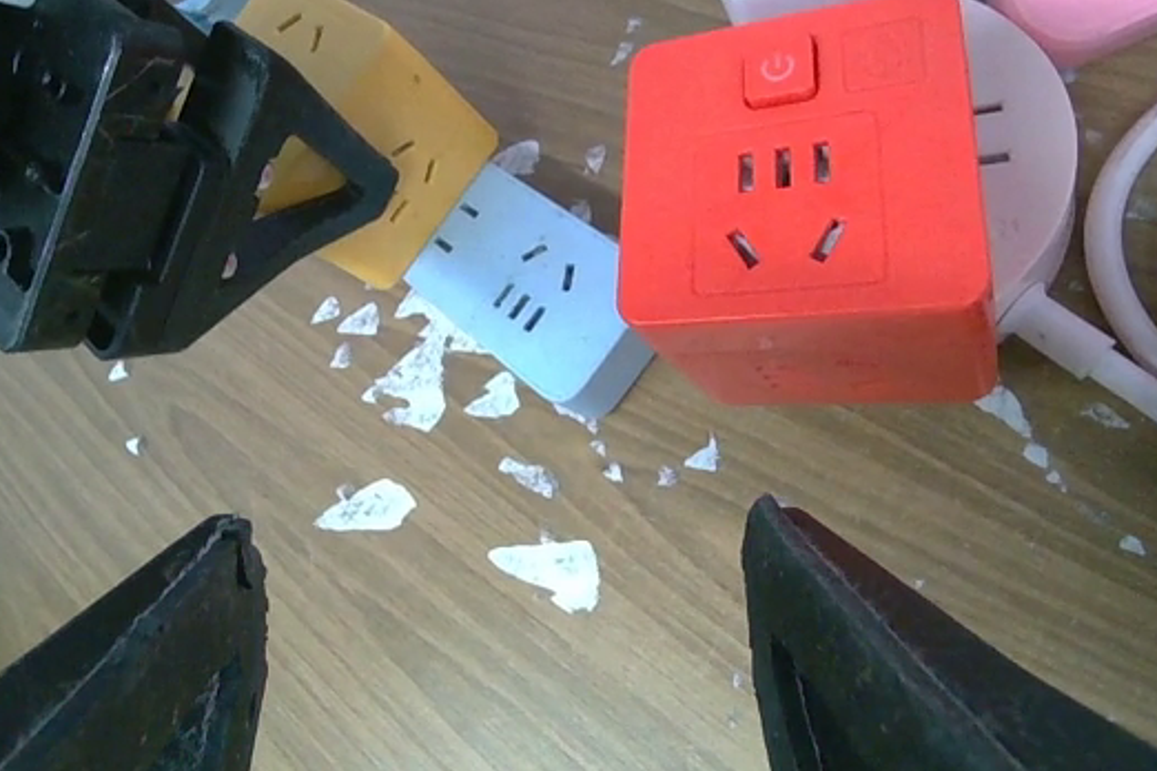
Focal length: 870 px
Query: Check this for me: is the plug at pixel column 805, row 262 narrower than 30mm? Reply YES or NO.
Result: NO
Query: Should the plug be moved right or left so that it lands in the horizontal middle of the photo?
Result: Left
